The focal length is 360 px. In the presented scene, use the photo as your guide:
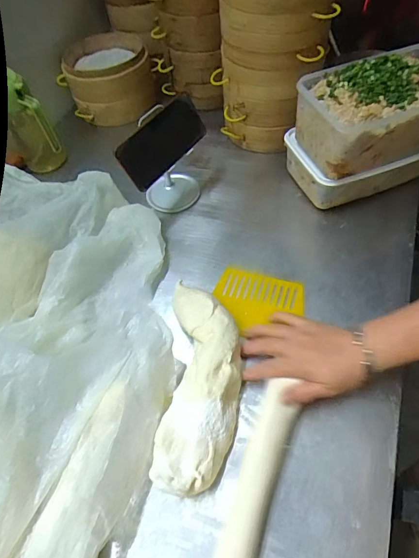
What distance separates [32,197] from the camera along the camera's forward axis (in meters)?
0.664

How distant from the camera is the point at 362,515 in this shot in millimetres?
378

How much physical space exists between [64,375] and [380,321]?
1.175ft

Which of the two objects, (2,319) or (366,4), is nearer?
(2,319)

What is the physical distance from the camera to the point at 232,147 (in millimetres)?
718

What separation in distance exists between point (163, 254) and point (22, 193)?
31.0cm

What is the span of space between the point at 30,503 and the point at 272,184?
571 mm

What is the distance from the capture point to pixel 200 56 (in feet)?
2.299

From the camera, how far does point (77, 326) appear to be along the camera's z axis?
1.616 feet

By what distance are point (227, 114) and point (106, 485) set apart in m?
0.607

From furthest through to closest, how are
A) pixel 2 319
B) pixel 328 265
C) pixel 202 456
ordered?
1. pixel 328 265
2. pixel 2 319
3. pixel 202 456

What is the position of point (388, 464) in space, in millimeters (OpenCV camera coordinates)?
(198, 205, 404)

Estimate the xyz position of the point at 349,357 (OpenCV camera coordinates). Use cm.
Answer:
(15.6, 8.7, 40.4)

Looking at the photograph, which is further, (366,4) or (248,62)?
(366,4)

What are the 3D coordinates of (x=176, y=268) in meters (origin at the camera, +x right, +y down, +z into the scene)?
(-0.051, -0.016, 0.568)

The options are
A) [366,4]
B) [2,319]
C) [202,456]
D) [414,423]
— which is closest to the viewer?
[202,456]

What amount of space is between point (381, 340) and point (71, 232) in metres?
0.485

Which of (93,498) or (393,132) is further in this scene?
(393,132)

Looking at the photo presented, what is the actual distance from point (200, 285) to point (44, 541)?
34.2cm

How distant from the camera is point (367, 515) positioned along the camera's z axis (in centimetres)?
37.9

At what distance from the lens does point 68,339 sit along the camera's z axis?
1.572 feet

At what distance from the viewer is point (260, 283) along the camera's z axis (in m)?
0.542

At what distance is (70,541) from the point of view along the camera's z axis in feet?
1.116
